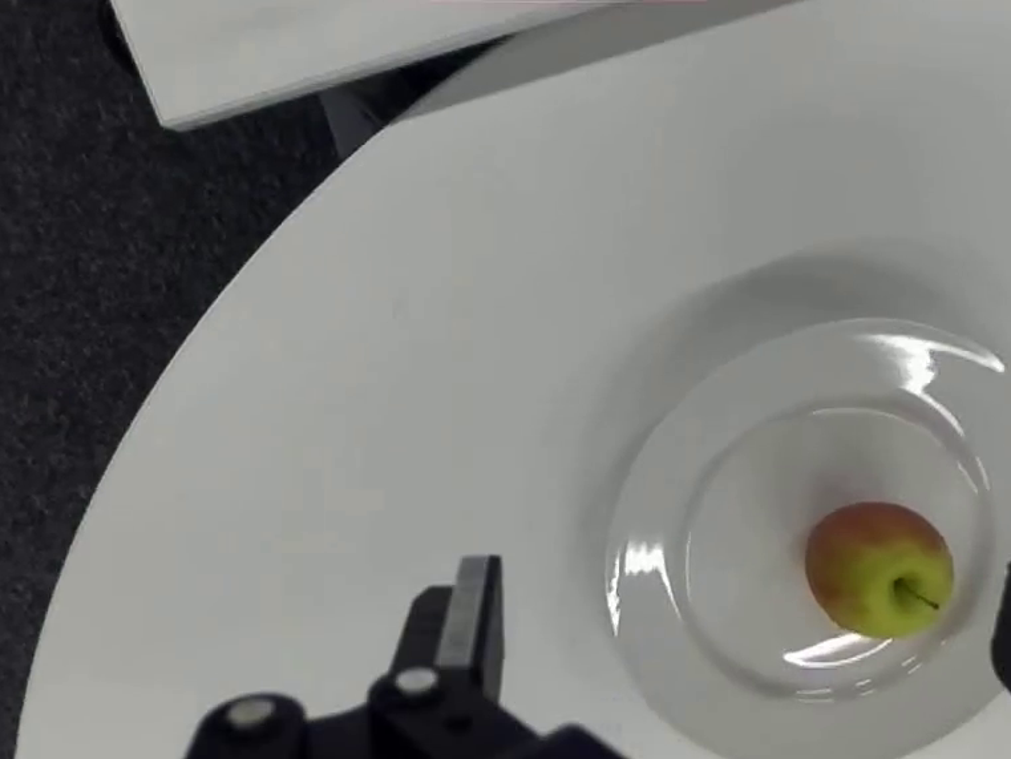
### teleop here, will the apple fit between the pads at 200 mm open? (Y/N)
Y

